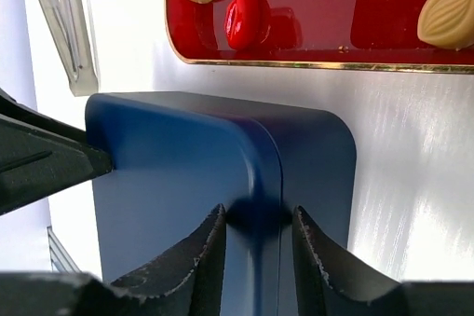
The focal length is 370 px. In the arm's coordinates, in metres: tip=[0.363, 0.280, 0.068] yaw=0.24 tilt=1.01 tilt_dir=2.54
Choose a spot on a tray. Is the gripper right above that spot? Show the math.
Tray: at (346, 6)
Where the gripper would land: (259, 217)
Error right in the image ≈ 0.003 m
Error up in the image ≈ 0.089 m
Image right, in the arm's axes = (cos(yaw), sin(yaw)) = (cos(0.24), sin(0.24)) = (0.971, 0.238)
Image up, in the arm's axes = (-sin(yaw), cos(yaw)) = (-0.238, 0.971)
Move = error right × image right + error up × image up = 0.003 × (0.971, 0.238) + 0.089 × (-0.238, 0.971) = (-0.018, 0.087) m
New position = tip + move = (0.363, 0.280) + (-0.018, 0.087) = (0.345, 0.367) m
Length of the move = √((-0.018)² + 0.087²) = 0.089 m
Lined up (within 0.02 m)? 0.089 ≥ 0.02, so no
